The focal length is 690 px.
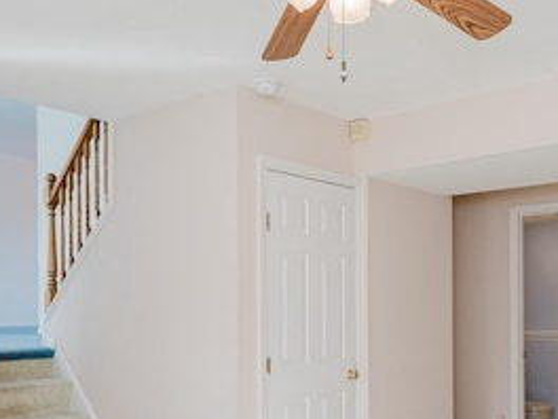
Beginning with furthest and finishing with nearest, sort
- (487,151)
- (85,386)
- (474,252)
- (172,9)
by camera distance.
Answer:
(474,252), (85,386), (487,151), (172,9)

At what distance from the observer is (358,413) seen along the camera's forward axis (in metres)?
3.93

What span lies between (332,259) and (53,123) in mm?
3244

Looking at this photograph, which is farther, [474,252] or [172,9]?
[474,252]

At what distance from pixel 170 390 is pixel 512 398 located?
2.75 metres

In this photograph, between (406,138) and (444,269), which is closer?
(406,138)

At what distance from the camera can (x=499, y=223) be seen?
5.21m

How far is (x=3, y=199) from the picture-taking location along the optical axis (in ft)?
23.4

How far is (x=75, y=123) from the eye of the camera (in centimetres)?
590

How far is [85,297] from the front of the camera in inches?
168

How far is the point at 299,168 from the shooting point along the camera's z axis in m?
3.74

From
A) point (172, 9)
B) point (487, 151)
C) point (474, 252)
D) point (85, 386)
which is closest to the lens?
point (172, 9)

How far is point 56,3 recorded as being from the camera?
103 inches

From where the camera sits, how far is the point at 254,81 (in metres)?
3.41

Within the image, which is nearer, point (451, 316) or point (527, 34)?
point (527, 34)

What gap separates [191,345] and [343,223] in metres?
1.14

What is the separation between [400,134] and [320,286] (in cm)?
96

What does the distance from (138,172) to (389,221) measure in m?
1.52

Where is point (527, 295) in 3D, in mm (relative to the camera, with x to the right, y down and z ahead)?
(2412, 832, 6521)

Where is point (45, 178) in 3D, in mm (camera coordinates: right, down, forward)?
(-1819, -216, 5633)

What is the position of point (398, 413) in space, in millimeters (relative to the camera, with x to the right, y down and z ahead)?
(745, 1269, 4145)

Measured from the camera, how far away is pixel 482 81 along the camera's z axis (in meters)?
3.37

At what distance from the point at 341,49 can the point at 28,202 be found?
17.0ft
